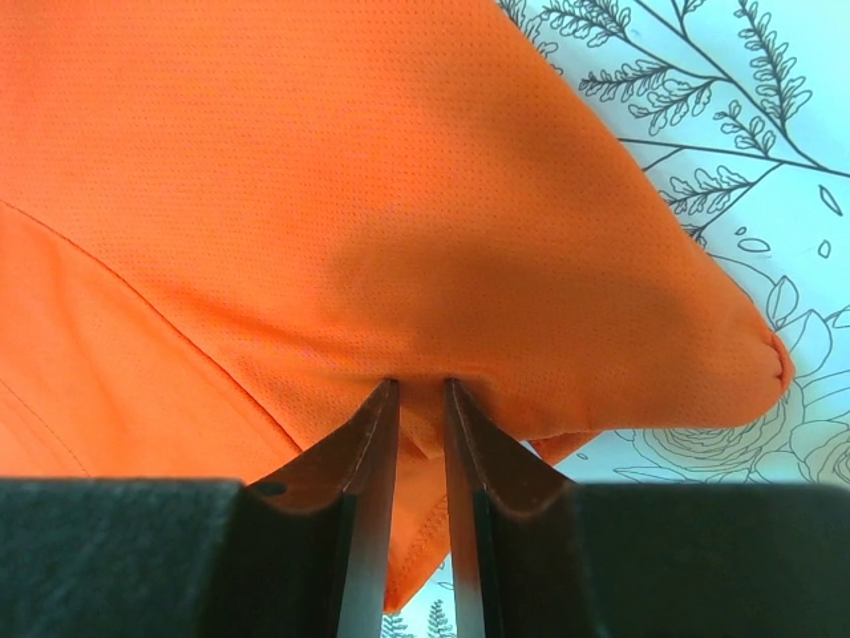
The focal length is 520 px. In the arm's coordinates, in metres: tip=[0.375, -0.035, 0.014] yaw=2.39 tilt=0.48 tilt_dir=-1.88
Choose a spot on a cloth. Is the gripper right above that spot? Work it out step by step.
Cloth: pixel (275, 206)
Where the gripper would land: (421, 390)
Error right in the image ≈ -0.040 m
Error up in the image ≈ 0.050 m
Image right, in the arm's axes = (cos(yaw), sin(yaw)) = (cos(2.39), sin(2.39)) = (-0.731, 0.683)
Image up, in the arm's axes = (-sin(yaw), cos(yaw)) = (-0.683, -0.731)
Move = error right × image right + error up × image up = -0.040 × (-0.731, 0.683) + 0.050 × (-0.683, -0.731) = (-0.005, -0.064) m
Goal = tip + move = (0.375, -0.035) + (-0.005, -0.064) = (0.370, -0.099) m
Length of the move = √((-0.005)² + (-0.064)²) = 0.064 m
Lined up (within 0.02 m)? 0.064 ≥ 0.02, so no
